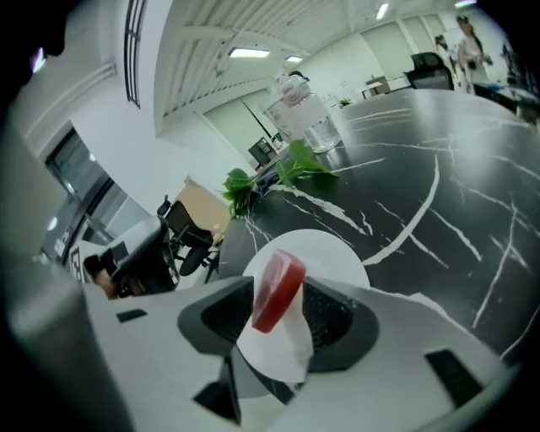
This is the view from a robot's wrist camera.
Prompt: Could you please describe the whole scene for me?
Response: A gripper holds a reddish-pink piece that looks like meat above a round white plate on a black table with white marble-like veins. Green leaves and a clear container stand further back on the table. Behind it is a bright, white-walled room with office chairs, ceiling lights and people in the background.

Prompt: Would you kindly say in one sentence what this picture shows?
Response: It shows a wide-angle view of a gripper holding a reddish-pink object over a white plate on a dark, white-veined table in an office-like room.

Prompt: From the camera's point of view, which is nearer: the surface at (349,192) or the surface at (214,210)?
Response: The surface at (349,192) is the nearer one.

Prompt: Quick one: depth of the plate seen at (317,247) (cm)?
Response: Around 12.8 centimeters.

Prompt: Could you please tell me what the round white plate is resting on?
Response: The black, white-veined table

Prompt: Camera-to-surface at (333,127) range (cm)?
Response: 24.0 centimeters from the camera.

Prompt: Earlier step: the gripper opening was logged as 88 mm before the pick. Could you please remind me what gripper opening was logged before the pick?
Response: The logged gripper opening was 88 mm.

